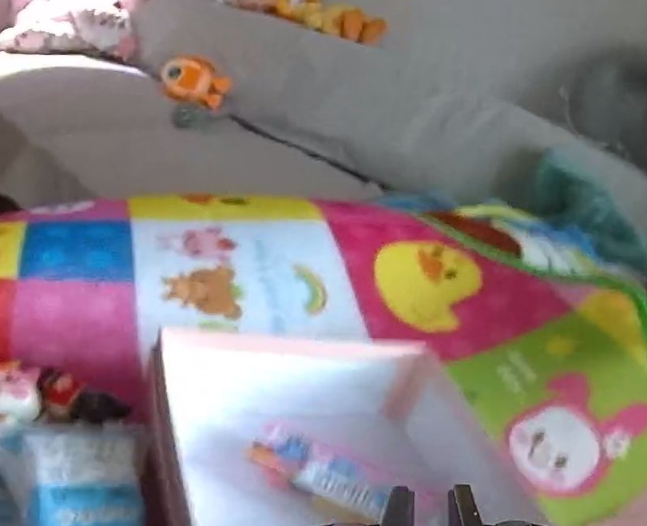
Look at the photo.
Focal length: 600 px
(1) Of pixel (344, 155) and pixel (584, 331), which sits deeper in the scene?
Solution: Pixel (344, 155).
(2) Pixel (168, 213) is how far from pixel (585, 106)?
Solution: 91.4 centimeters.
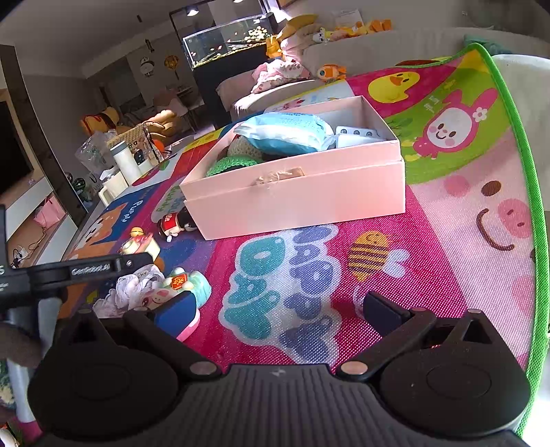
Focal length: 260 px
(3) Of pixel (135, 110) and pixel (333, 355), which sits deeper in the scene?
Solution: Pixel (135, 110).
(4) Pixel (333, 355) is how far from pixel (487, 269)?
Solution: 11.9 centimeters.
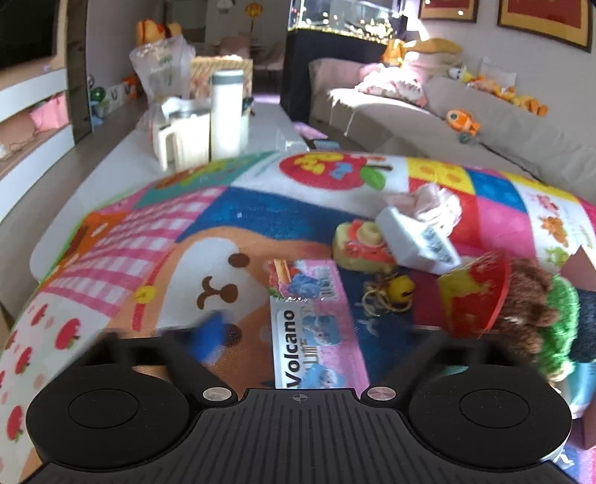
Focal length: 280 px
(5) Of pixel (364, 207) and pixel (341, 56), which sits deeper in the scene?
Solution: Pixel (341, 56).
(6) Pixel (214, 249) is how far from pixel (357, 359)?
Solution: 13.5 centimeters.
